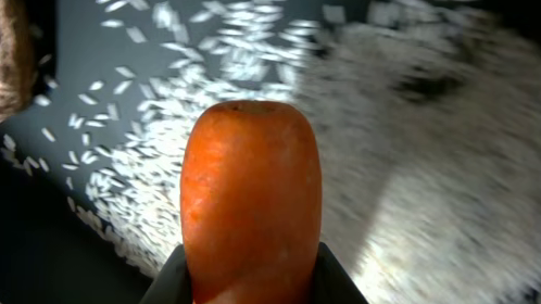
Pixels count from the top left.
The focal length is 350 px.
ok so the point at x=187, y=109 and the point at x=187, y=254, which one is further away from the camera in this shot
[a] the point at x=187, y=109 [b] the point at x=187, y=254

a

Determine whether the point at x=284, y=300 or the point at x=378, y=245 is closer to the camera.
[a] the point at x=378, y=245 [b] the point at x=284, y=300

b

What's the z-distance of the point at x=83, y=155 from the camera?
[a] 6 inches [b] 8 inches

a

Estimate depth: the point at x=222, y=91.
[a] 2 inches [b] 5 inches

b

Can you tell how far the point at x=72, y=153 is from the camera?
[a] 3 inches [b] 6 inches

b

